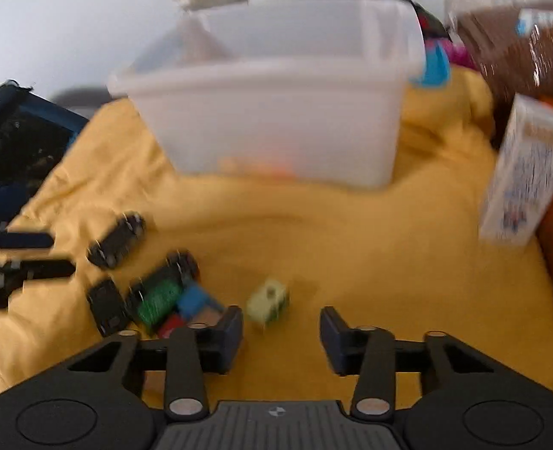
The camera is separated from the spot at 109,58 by 726 mm.
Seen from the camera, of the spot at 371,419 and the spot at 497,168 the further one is the spot at 497,168.
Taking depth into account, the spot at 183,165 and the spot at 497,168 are 304 mm apart.
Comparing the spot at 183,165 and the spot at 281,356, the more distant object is the spot at 183,165.
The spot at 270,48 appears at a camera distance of 344 mm.
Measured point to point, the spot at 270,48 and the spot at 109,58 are 658 mm apart.
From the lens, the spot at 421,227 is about 244 mm away.
